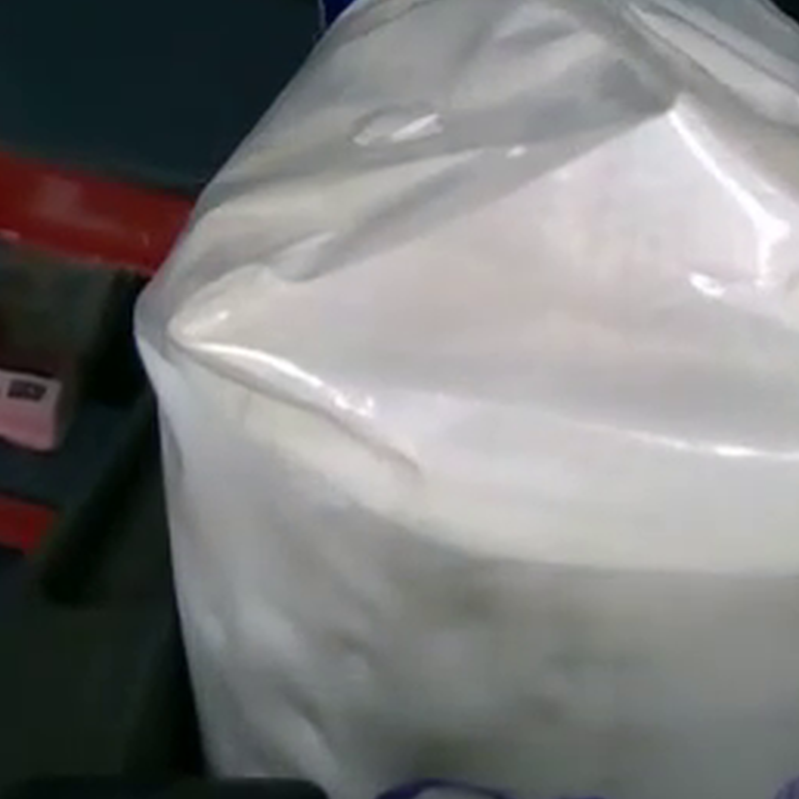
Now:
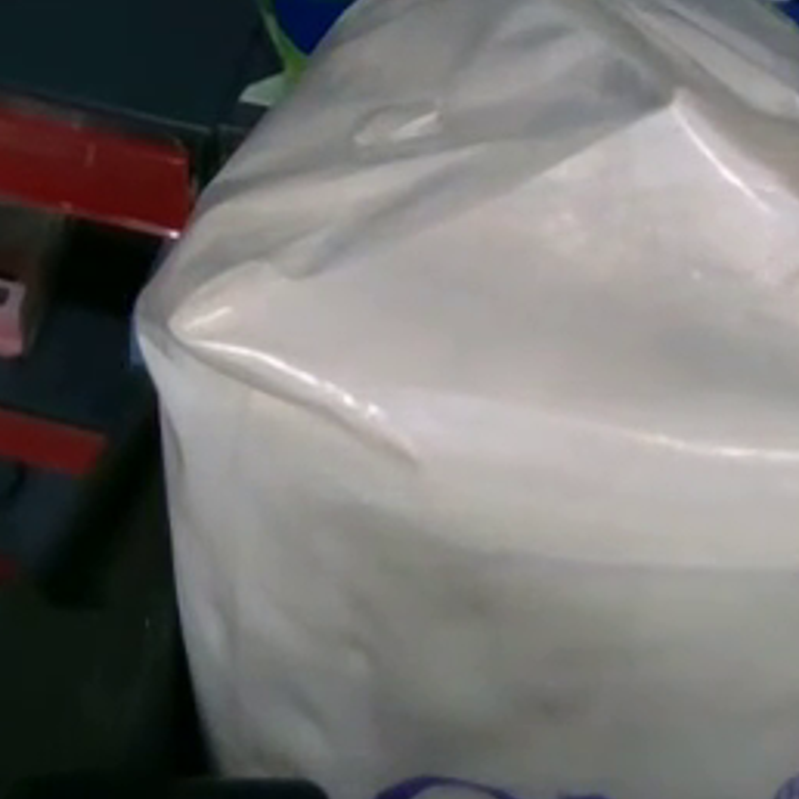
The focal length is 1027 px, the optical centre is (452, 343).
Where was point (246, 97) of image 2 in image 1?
hidden
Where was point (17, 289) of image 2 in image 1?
[53, 386]
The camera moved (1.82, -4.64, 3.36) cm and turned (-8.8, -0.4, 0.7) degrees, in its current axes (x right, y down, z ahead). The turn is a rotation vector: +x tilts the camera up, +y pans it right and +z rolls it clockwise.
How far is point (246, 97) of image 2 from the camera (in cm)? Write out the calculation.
In image 1: hidden, so can't triangulate
Depth ~ 39.6 cm
